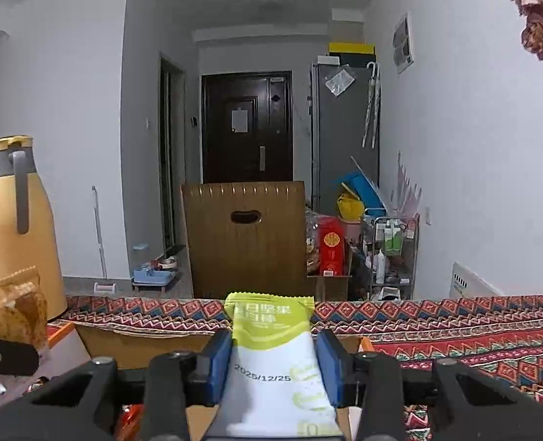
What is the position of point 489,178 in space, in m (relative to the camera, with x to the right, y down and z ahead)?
(0.749, -0.159, 1.100)

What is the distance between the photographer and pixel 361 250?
2224 millimetres

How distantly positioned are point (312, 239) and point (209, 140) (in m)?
3.305

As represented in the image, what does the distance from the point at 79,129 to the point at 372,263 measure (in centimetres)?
237.5

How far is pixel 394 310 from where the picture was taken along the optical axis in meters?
0.555

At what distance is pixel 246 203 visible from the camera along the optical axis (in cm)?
115.1

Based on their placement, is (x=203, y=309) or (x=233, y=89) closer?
(x=203, y=309)

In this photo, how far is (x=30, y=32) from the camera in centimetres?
242.5

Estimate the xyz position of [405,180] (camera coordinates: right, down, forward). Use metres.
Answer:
(0.833, -0.260, 2.170)

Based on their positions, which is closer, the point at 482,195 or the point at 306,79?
the point at 482,195

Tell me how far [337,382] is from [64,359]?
13.80 inches

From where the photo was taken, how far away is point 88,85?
2498mm

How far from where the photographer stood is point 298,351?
0.121 m

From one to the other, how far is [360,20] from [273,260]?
3.169 metres

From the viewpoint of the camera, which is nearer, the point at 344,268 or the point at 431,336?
the point at 431,336

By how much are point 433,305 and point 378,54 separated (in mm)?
2730

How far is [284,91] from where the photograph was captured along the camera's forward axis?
460.2cm

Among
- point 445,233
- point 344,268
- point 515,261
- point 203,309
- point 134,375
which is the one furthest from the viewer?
point 344,268

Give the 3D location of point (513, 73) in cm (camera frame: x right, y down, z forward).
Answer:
(73.1, -46.7, 87.4)

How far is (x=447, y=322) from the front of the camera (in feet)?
1.642

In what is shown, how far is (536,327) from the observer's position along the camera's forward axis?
17.72 inches

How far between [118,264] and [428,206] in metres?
2.288

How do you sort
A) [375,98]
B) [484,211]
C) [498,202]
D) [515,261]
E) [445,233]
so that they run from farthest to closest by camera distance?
[375,98] > [445,233] > [484,211] > [498,202] > [515,261]
